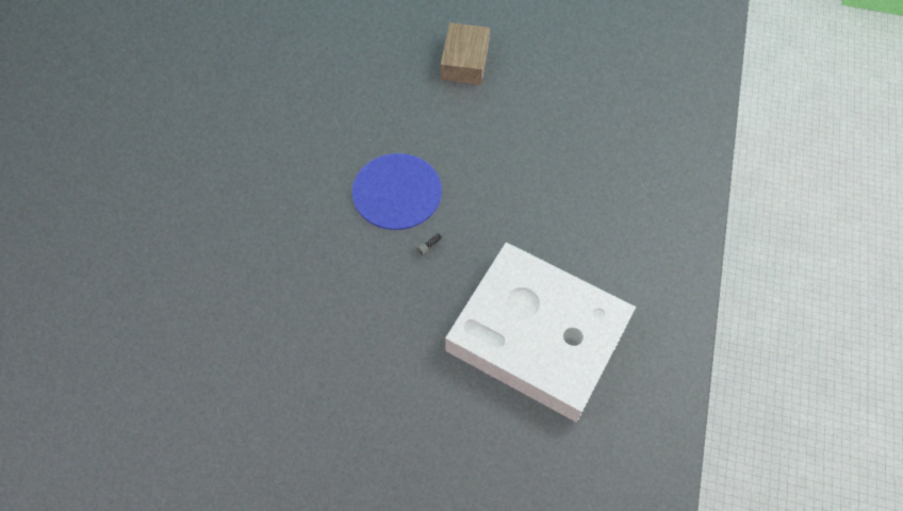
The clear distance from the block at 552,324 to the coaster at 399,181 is 9.4 cm.
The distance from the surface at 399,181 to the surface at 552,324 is 24.6 cm.
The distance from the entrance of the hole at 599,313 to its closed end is 0.4 cm.
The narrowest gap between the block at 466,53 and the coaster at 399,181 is 12.1 cm.
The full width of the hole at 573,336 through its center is 2.0 cm.
